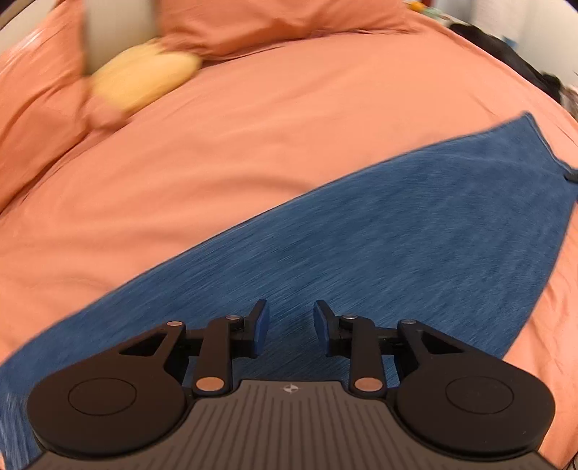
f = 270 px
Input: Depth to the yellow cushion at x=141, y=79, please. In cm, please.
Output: 43.2 cm
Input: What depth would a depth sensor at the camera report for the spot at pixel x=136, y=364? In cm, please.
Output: 6.2 cm
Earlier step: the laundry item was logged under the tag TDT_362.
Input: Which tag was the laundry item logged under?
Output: TDT_362
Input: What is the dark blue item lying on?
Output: It is lying on a rumpled orange or peach-coloured cloth, which looks like bedding.
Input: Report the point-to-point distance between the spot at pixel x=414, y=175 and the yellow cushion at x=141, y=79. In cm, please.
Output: 56.0 cm
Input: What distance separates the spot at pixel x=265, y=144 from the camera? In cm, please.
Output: 30.7 cm
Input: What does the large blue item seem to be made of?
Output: Fabric, possibly denim
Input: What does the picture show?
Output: A dark blue piece of fabric, possibly clothing, is spread over peach-coloured bedding, with two black gripper fingers in front and a small yellow cushion-like item behind.
